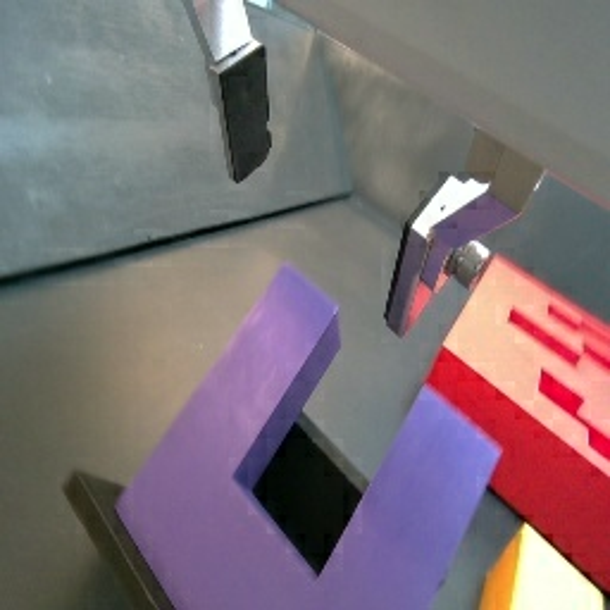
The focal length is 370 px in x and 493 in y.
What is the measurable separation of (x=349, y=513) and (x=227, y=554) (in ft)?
0.179

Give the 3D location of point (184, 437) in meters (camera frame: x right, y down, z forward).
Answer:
(-0.044, 0.038, 0.142)

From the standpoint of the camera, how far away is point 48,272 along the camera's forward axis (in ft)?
0.838

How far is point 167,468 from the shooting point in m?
0.139

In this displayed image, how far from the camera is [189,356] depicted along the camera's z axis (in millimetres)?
247

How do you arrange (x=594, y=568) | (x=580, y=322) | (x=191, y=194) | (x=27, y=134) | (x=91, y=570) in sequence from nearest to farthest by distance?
(x=91, y=570)
(x=594, y=568)
(x=27, y=134)
(x=191, y=194)
(x=580, y=322)

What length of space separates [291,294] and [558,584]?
159mm

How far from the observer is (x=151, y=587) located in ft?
0.391

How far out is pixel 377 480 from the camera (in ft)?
0.415

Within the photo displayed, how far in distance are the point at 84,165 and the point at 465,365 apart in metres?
0.294

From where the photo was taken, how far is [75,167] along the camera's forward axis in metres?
0.272

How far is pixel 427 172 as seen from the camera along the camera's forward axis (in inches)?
20.67

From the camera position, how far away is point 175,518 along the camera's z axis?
0.434ft

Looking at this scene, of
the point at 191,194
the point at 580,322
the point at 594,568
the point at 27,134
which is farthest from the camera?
the point at 580,322

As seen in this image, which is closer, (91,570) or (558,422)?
(91,570)

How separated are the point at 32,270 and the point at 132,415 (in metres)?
0.112

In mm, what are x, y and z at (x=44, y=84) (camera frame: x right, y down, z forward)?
(-184, -119, 266)

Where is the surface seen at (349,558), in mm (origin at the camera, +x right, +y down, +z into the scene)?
(16, 62, 119)

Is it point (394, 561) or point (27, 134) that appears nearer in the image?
point (394, 561)

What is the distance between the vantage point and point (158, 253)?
0.313 m

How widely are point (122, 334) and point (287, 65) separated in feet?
1.273

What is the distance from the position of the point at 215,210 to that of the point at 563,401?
1.044ft

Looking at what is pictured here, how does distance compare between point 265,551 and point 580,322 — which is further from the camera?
point 580,322
